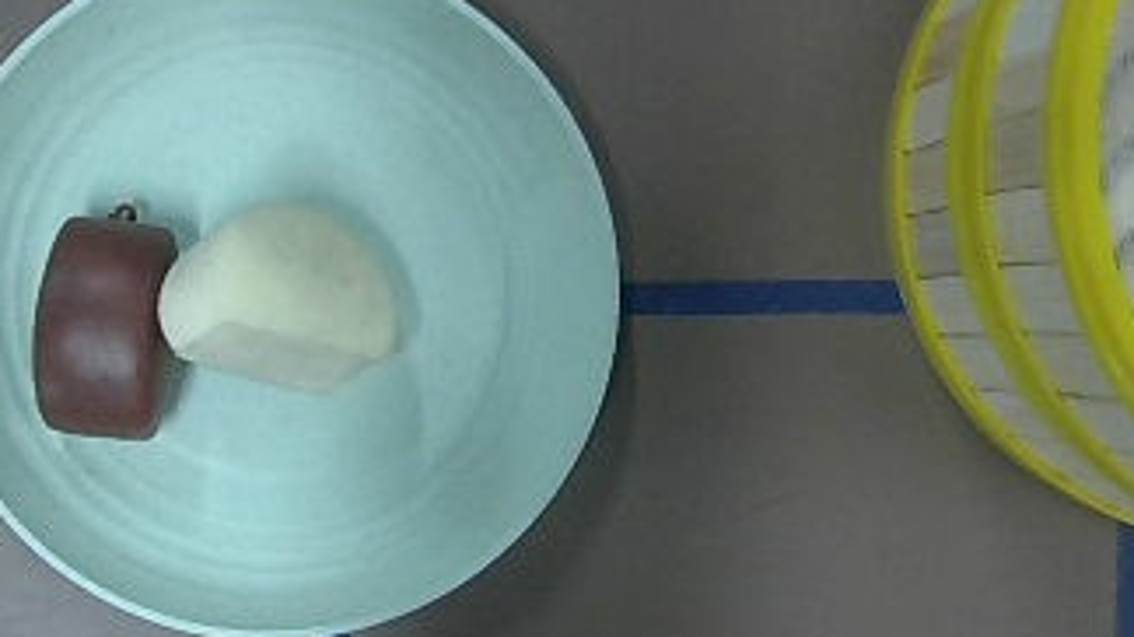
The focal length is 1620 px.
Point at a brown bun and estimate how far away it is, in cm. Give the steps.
Location: (106, 327)
Edge pixels: (96, 434), (107, 214)
Span in pixels = sqrt((107 - 96)**2 + (434 - 214)**2) = 220 px
Real span ~ 6.3 cm
Depth = focal length * real span / span in pixels = 1620 * 6.3 / 220 = 46.4 cm
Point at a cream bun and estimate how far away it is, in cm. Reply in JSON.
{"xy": [288, 306], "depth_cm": 43.4}
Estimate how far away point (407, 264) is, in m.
0.49
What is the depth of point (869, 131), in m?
0.48
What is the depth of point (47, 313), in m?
0.45
